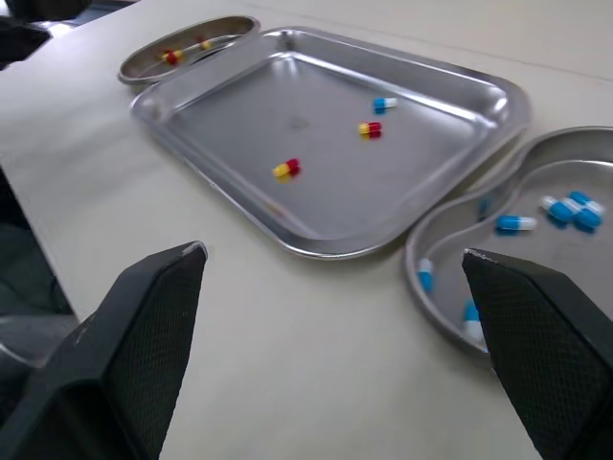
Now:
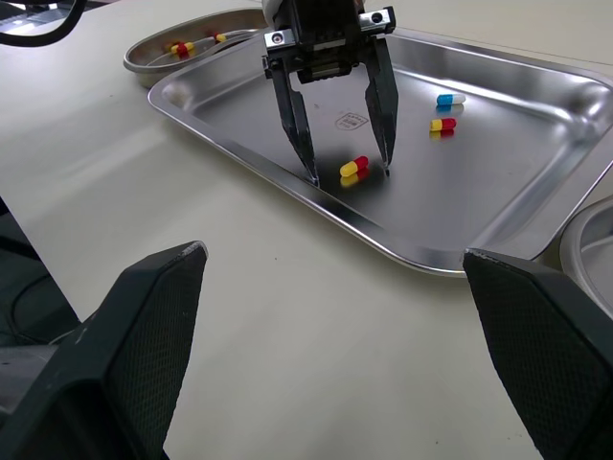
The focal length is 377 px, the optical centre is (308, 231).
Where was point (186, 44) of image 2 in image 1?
[175, 52]
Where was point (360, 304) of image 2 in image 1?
[266, 279]
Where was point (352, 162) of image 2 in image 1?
[285, 164]
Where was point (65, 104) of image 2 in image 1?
[69, 114]
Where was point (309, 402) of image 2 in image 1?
[214, 349]
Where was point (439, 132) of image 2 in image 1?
[367, 134]
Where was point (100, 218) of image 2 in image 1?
[87, 213]
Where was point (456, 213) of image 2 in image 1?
[358, 205]
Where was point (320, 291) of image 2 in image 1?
[239, 270]
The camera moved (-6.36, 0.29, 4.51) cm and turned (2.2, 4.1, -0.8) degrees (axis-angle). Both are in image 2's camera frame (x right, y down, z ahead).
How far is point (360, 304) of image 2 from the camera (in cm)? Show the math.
Match in image 1: (266, 279)
Lens distortion: small
Corrected for the turn = (266, 279) rotated by (-2.2, -4.1, 0.8) degrees = (237, 294)
Disparity in x = 237 - 360 = -123 px
Pixels from centre = 237 - 308 = -71 px
Depth = (focal length * move right - pixels from centre * move ahead) / disparity = (377 * (-6.36) - (-71) * 4.51) / (-123) = (-2397.72 - (-320.21)) / (-123) = -2077.51 / (-123) = 16.9 cm
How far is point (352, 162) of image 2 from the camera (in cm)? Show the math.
Match in image 1: (285, 164)
Lens distortion: small
Corrected for the turn = (285, 164) rotated by (-2.2, -4.1, 0.8) degrees = (259, 178)
Disparity in x = 259 - 352 = -93 px
Pixels from centre = 259 - 308 = -49 px
Depth = (focal length * move right - pixels from centre * move ahead) / disparity = (377 * (-6.36) - (-49) * 4.51) / (-93) = (-2397.72 - (-220.99)) / (-93) = -2176.73 / (-93) = 23.4 cm
